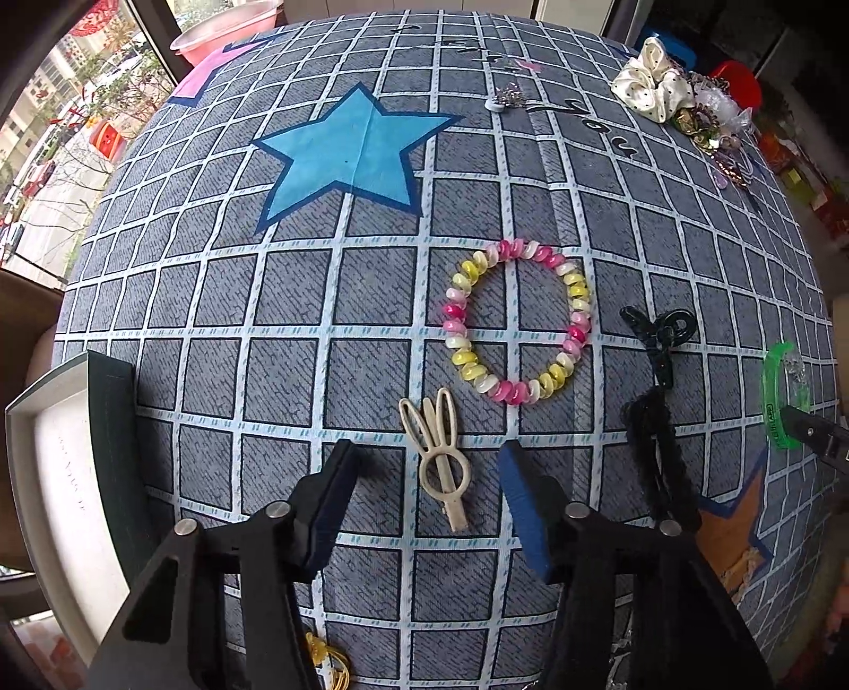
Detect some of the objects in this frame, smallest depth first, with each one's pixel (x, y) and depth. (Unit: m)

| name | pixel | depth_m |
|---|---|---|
| beige bunny hair clip | [433, 436] | 0.124 |
| colorful beaded bracelet | [543, 387] | 0.127 |

